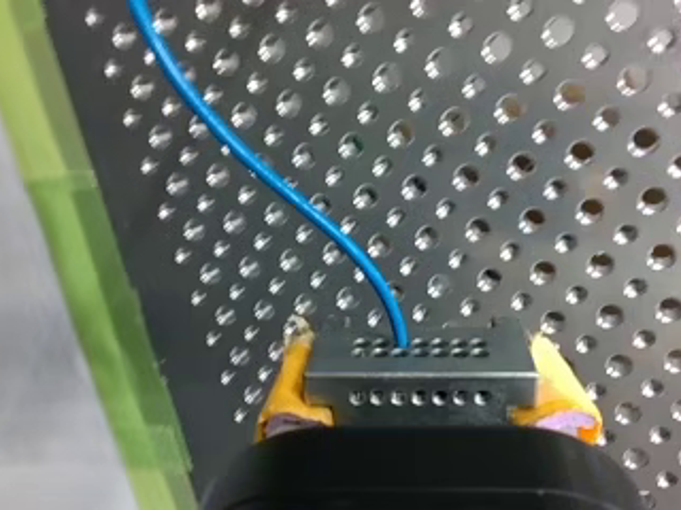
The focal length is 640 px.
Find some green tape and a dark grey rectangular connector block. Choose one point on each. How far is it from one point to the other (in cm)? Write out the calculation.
Green tape: at (7, 22), depth ≈ 26.3 cm
Dark grey rectangular connector block: at (452, 381), depth ≈ 10.8 cm
Gap across the image ≈ 21.0 cm
Depth gap = 26.3 − 10.8 = 15.5 cm
Straight-line distance = √(gap across the image² + depth gap²) = √(21.0² + 15.5²) = 26.1 cm
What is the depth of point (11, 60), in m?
0.268
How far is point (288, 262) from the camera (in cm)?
26.6
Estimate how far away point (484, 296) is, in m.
0.244
